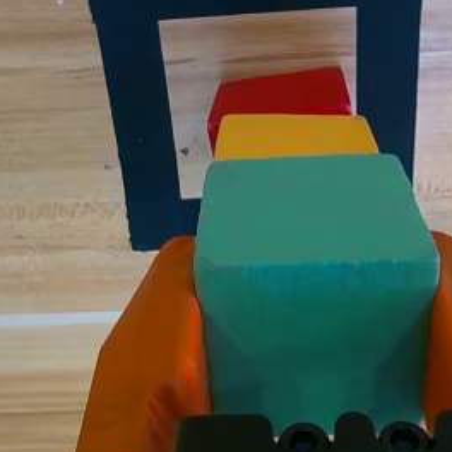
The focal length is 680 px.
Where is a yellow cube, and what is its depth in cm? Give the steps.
Position in the image: (297, 136)
Endpoints: (216, 136), (374, 136)
Apparent size = 374 - 216 = 158 px
Actual size ~ 3.9 cm
Depth = focal length * actual size / apparent size = 680 * 3.9 / 158 = 16.8 cm
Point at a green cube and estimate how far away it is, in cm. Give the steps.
Position in the image: (315, 255)
Endpoints: (201, 299), (436, 286)
Apparent size = sqrt((436 - 201)**2 + (299 - 286)**2) = 235 px
Actual size ~ 3.9 cm
Depth = focal length * actual size / apparent size = 680 * 3.9 / 235 = 11.3 cm
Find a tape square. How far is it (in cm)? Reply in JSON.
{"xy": [389, 26], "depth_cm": 21.1}
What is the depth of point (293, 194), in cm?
12.4
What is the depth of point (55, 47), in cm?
21.7
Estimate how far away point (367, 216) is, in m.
0.12
